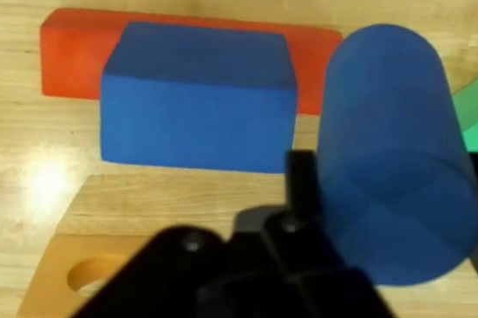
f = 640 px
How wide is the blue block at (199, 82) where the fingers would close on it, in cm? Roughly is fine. approx. 7 cm
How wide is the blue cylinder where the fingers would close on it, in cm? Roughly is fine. approx. 4 cm
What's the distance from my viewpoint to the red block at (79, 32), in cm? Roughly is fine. approx. 30 cm
